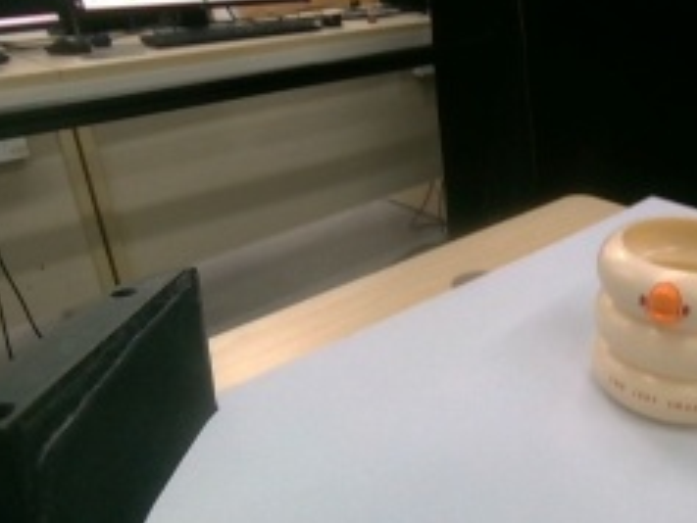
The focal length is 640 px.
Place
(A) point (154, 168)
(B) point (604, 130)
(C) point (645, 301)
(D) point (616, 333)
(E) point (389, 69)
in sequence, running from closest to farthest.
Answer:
1. (C) point (645, 301)
2. (D) point (616, 333)
3. (E) point (389, 69)
4. (B) point (604, 130)
5. (A) point (154, 168)

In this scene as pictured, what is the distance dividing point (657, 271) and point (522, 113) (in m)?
1.33

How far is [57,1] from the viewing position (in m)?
1.60

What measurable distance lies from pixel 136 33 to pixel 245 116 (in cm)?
42.6

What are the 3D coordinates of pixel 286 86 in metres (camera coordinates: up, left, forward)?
(0.322, 0.109, 1.198)

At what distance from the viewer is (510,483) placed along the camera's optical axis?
13.04 inches

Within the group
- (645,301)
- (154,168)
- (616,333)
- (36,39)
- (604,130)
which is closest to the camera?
(645,301)

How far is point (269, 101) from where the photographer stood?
1.62 m

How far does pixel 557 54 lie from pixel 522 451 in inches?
53.22

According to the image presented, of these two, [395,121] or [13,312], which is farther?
[395,121]

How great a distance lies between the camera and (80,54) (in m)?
1.49

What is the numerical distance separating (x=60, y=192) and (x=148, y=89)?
451mm

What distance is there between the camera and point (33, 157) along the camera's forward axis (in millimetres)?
1353

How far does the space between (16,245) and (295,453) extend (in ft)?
3.90

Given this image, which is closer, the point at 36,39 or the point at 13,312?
the point at 13,312

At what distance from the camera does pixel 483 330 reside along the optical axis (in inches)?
18.34

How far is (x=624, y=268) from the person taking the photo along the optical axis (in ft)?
1.10

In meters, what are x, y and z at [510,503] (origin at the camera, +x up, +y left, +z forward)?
(-0.124, -0.083, 0.319)

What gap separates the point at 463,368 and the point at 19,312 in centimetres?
124.4

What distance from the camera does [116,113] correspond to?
3.396 ft

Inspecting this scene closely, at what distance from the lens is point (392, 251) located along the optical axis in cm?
203.9

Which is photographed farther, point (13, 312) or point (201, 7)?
point (201, 7)

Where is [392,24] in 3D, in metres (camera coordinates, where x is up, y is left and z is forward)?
(0.649, -0.123, 1.735)
